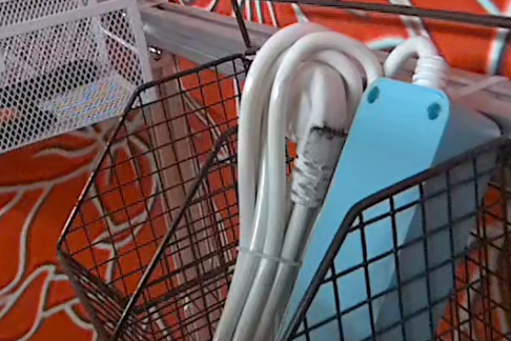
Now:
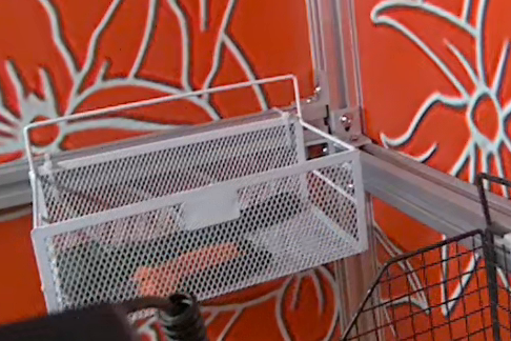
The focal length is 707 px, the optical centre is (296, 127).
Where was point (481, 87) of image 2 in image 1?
out of view
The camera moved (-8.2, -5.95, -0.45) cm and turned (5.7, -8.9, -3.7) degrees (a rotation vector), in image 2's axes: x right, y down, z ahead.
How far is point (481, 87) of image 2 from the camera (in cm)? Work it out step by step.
In image 1: out of view, so can't triangulate
Depth ≈ 49.9 cm
